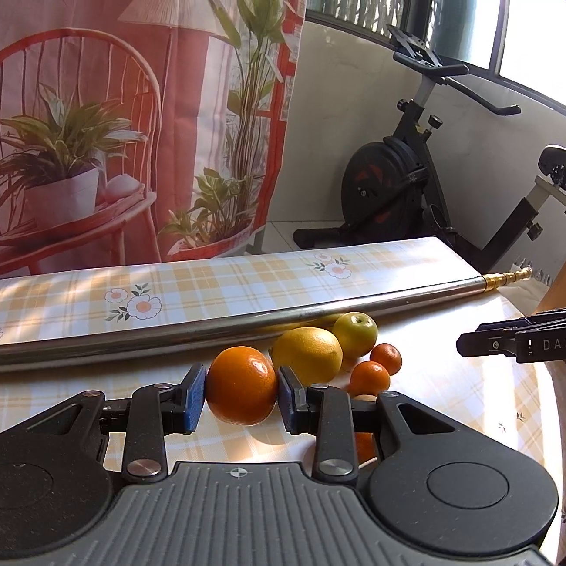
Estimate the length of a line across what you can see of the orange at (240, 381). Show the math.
True size ≈ 3.5 cm
Opposite edges: (236, 423), (245, 346)
Size in pixels = √((245 − 236)² + (423 − 346)²) = 78 px
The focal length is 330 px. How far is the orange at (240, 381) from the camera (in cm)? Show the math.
Depth = focal length × true size / size in pixels = 330 × 3.5 / 78 = 14.8 cm
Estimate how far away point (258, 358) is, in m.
0.144
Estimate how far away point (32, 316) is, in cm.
31.2
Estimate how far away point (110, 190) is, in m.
0.553
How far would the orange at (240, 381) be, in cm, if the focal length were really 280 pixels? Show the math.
Depth = focal length × true size / size in pixels = 280 × 3.5 / 78 = 12.6 cm
